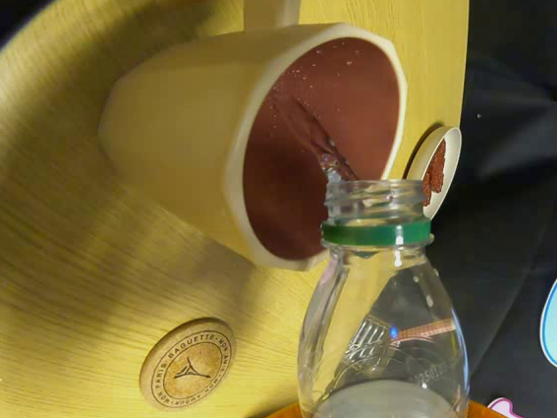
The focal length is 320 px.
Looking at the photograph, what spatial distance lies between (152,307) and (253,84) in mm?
163

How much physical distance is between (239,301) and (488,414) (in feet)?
0.634

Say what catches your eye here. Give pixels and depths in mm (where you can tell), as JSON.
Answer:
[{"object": "cream cup", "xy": [213, 147], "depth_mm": 65}, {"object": "round wooden coaster", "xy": [188, 363], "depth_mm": 203}, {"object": "clear plastic bottle", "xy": [383, 343]}, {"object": "wooden table", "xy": [46, 235]}]

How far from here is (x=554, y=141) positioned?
2.194 ft

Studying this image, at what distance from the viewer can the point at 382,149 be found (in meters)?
0.115

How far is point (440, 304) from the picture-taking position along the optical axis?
0.079 m

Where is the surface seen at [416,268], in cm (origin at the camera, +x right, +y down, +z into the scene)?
(3.8, 1.8, 8.1)

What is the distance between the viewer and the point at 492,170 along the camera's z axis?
72.0cm

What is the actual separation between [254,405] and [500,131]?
96.9cm

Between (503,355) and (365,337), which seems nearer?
(365,337)

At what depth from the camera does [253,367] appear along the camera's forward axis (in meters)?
0.272

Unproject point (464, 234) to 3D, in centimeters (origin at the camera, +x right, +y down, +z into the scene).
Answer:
(41.0, 5.6, 63.2)

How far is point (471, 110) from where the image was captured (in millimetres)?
824

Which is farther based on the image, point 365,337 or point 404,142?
point 404,142

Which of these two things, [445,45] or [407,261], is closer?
[407,261]

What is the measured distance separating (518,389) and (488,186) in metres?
0.567

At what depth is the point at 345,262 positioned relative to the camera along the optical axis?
8.6cm

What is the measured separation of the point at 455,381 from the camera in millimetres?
72
